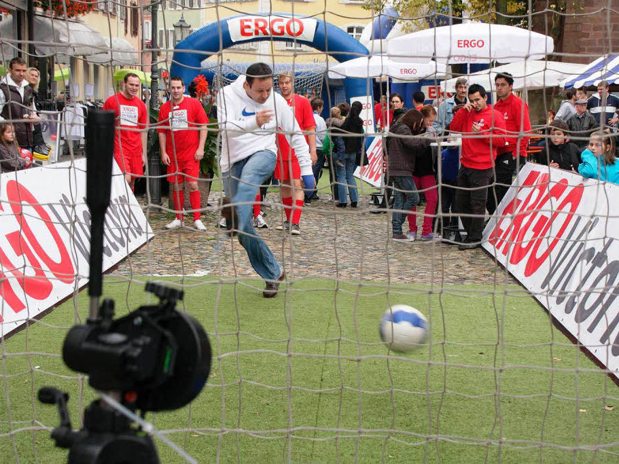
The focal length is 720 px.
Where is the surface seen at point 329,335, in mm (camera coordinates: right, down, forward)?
(138, 701, 4882)

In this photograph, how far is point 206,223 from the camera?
32.2 feet

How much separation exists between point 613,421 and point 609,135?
1.46 meters

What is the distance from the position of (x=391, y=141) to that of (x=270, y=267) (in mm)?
3592

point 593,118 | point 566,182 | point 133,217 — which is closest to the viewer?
point 566,182

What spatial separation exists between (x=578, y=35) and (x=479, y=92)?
18309 millimetres

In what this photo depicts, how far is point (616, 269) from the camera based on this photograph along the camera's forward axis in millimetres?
4597

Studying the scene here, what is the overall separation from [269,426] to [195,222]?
225 inches

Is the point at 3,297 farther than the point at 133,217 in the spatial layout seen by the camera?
No

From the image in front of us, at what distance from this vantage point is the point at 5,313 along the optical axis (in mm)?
4535

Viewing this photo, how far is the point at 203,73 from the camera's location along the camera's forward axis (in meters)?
20.3

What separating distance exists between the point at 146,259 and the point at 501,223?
3962 millimetres

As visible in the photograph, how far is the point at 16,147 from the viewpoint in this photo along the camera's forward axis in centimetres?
675

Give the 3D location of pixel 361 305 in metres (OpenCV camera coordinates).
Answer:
(0.42, 0.58, 5.75)

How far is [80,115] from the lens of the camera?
3516 millimetres

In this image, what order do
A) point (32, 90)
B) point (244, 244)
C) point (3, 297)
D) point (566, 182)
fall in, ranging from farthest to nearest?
point (32, 90) > point (566, 182) > point (244, 244) > point (3, 297)

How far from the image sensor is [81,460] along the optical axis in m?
1.45

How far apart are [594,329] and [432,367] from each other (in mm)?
1057

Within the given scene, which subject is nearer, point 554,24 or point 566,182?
point 566,182

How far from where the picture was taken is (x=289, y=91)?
8337 millimetres

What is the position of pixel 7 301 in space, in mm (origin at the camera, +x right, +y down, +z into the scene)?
(-1914, 443, 4590)

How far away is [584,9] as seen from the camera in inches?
932

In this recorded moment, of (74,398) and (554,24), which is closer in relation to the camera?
(74,398)
